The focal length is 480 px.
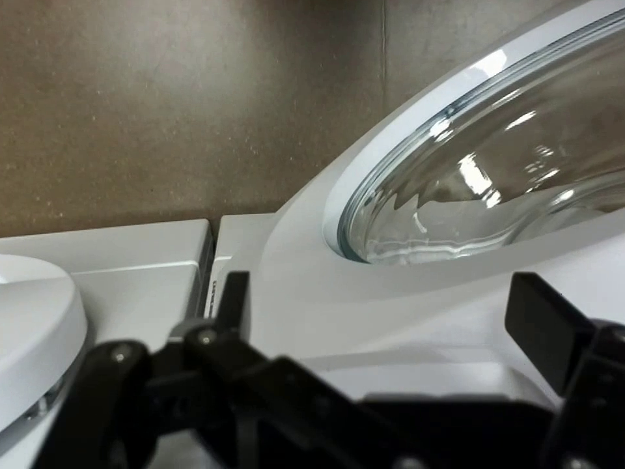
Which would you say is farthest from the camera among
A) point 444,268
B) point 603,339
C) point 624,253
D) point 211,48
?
point 211,48

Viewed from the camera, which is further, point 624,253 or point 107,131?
point 107,131

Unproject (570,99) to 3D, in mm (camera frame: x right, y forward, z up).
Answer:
(257, 492, 134)

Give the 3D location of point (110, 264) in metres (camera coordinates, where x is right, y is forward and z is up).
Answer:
(-0.277, 0.640, -0.041)

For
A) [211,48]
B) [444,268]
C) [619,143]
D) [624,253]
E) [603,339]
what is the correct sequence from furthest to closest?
[211,48] → [619,143] → [444,268] → [624,253] → [603,339]

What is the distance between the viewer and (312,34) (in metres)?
0.874

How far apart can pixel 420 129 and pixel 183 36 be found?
1.663ft

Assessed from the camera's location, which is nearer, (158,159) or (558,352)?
(558,352)

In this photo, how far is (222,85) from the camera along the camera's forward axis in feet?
2.859

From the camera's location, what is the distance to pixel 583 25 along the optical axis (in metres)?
0.505

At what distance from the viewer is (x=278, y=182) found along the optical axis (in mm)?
937

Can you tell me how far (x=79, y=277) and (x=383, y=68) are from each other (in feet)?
2.132

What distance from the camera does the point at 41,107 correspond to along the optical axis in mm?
823

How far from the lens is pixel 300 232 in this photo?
0.422 m

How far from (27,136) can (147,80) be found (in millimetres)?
238

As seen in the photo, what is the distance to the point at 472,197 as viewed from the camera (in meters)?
0.504

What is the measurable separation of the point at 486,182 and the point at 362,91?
474 millimetres

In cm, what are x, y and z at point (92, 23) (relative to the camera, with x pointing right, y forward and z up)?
(-37.9, 80.5, 36.3)

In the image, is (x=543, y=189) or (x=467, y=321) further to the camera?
(x=543, y=189)

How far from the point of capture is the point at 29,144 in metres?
0.835

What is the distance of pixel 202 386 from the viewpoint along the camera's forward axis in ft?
0.365

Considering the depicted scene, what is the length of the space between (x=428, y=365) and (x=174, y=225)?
2.374 feet

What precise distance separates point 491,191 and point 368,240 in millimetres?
142
